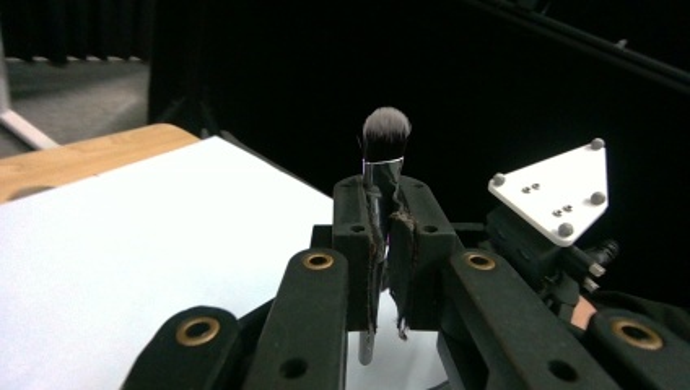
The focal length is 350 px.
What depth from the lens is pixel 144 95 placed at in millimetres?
1930

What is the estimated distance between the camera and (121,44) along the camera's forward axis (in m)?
2.124

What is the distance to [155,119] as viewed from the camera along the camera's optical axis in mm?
1396

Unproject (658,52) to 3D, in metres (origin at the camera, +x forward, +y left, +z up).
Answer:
(0.858, -0.771, 0.348)

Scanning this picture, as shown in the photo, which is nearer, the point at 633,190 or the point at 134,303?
the point at 134,303

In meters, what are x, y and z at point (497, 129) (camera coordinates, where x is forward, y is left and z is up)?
(1.016, -0.445, 0.189)

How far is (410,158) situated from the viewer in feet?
3.783

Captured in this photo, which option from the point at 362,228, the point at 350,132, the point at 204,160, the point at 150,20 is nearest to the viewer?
the point at 362,228

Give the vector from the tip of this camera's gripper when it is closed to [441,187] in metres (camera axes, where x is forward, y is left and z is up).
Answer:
(1.023, -0.306, 0.029)

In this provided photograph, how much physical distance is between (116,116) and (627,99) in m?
1.958

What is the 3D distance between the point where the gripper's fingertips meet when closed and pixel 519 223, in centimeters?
13.9

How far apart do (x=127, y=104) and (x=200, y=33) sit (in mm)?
781

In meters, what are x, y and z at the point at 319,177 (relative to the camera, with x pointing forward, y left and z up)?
(1.344, 0.090, 0.063)

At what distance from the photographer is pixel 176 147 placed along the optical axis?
53.8 cm

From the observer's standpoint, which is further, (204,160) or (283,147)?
(283,147)

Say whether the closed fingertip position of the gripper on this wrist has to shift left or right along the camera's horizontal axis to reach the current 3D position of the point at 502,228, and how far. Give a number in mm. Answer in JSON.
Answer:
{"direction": "right", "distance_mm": 91}

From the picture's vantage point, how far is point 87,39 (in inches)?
76.57

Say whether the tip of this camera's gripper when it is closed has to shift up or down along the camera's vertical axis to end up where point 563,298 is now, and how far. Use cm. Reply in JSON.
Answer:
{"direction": "down", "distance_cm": 5.3}

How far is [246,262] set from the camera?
0.369 m

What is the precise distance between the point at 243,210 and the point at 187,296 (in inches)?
5.75

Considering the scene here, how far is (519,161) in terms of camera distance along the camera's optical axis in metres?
1.016

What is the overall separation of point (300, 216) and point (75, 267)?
0.243 meters

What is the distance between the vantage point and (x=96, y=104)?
5.520 feet

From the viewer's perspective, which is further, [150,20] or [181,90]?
[150,20]

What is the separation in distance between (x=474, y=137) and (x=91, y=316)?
1011 millimetres

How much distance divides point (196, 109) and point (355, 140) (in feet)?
2.284

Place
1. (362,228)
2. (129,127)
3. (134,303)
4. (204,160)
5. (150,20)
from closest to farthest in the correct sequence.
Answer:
1. (362,228)
2. (134,303)
3. (204,160)
4. (129,127)
5. (150,20)
